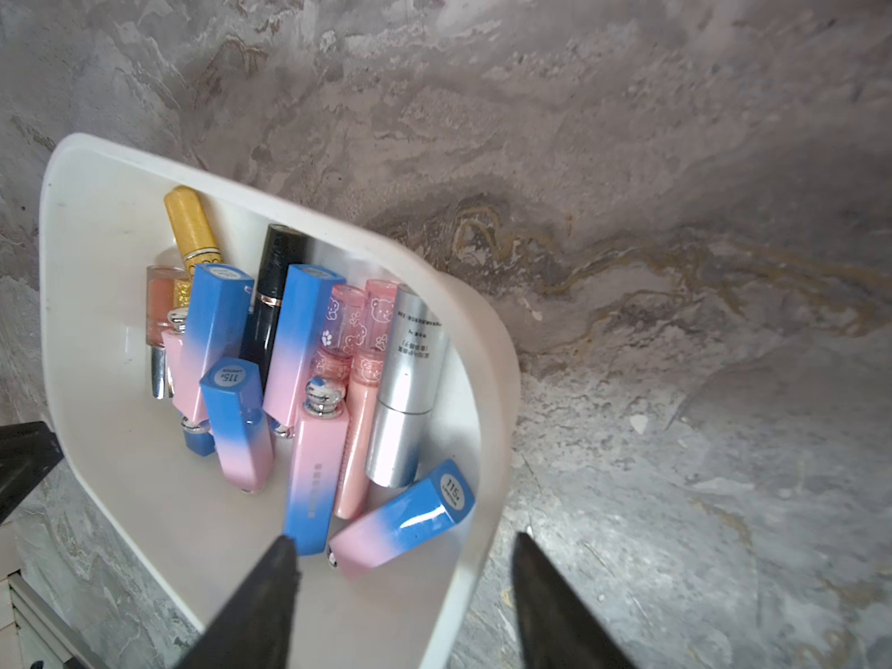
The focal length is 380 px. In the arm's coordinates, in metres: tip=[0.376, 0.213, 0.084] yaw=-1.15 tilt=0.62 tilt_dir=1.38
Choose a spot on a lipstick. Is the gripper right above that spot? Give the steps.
Lipstick: at (418, 336)
Going straight down, the gripper lands at: (501, 454)
Gap right in the image ≈ -0.024 m
Gap up in the image ≈ 0.046 m
Image right, in the arm's axes = (cos(yaw), sin(yaw)) = (cos(-1.15), sin(-1.15)) = (0.408, -0.913)
Image up, in the arm's axes = (-sin(yaw), cos(yaw)) = (0.913, 0.408)
Move = gap right · image right + gap up · image up = -0.024 · (0.408, -0.913) + 0.046 · (0.913, 0.408) = (0.032, 0.041) m
New position = tip + move = (0.376, 0.213) + (0.032, 0.041) = (0.408, 0.254) m
Length of the move = √(0.032² + 0.041²) = 0.052 m
Lined up (within 0.02 m)? 0.052 ≥ 0.02, so no
